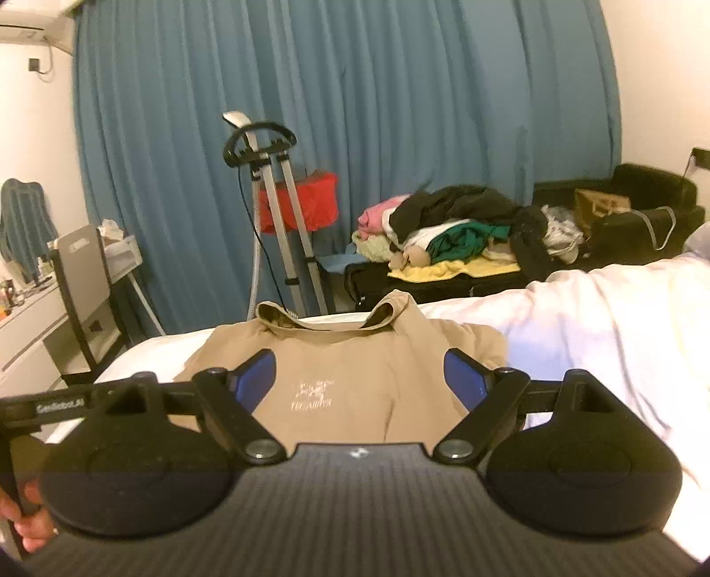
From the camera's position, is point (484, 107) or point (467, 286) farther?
point (484, 107)

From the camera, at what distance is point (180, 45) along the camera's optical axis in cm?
114.7

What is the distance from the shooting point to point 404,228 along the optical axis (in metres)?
1.13

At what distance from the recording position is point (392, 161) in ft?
4.67

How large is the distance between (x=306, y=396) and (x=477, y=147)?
4.432ft

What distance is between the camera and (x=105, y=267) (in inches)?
45.30

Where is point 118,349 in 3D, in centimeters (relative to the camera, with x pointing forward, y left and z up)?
(120.9, 113.0, -33.6)

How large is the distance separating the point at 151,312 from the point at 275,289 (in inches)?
30.58

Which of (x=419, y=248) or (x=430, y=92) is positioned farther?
(x=430, y=92)

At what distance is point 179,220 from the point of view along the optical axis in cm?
152.1

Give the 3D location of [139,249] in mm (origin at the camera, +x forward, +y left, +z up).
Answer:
(1565, 1256, 166)

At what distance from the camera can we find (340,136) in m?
1.36

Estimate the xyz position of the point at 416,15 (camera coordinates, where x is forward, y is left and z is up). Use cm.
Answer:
(110.5, -25.3, 117.1)

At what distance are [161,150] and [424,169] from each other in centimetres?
132.3

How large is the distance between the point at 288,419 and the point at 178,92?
5.346ft

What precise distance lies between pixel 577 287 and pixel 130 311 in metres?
2.06

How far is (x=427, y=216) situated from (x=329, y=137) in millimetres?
626

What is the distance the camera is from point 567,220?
1176mm

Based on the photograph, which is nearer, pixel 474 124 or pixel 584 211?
pixel 584 211

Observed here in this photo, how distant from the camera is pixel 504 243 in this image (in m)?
1.08

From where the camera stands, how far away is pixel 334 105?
1.31 metres
